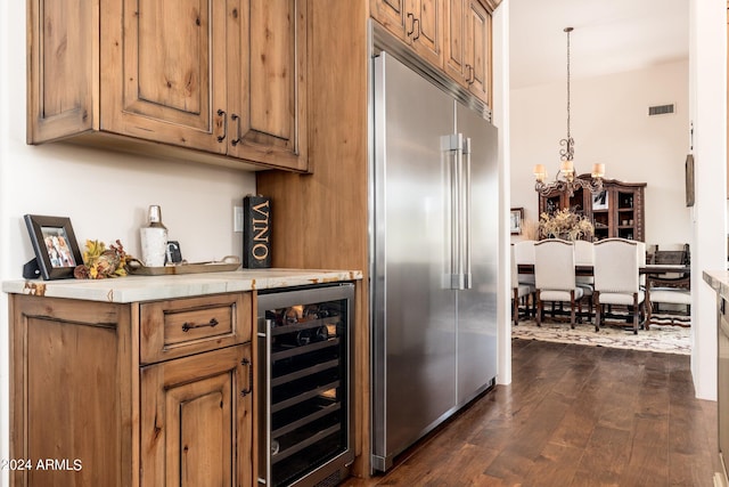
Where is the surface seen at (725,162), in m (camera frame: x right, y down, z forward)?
(2.30, -0.52, 3.18)

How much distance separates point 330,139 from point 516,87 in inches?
280

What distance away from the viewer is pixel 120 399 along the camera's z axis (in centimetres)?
131

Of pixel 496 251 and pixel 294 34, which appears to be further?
pixel 496 251

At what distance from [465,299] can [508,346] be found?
3.07 ft

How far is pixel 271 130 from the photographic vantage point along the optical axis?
2.10 meters

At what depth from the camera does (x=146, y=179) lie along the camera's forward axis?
6.62ft

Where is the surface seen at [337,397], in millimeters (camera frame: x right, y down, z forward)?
(-111, 640, 2078)

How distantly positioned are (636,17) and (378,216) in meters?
5.20

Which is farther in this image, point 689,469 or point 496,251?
point 496,251

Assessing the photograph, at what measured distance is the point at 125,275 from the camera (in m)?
1.82

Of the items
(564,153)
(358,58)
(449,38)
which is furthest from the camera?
(564,153)

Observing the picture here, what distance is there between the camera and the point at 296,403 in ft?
6.11

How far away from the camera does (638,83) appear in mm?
7625

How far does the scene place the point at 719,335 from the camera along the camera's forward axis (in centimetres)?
171

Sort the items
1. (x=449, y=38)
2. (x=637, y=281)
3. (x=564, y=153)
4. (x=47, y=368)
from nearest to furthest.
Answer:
(x=47, y=368) < (x=449, y=38) < (x=637, y=281) < (x=564, y=153)

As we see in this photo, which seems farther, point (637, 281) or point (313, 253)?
point (637, 281)

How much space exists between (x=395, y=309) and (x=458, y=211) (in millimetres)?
834

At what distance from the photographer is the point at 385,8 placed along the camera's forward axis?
7.55ft

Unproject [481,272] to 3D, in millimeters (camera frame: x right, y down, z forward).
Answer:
(741, 181, 3172)

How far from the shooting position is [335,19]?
2223mm

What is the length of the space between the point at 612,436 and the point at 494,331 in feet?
3.23

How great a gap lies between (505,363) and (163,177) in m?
2.64
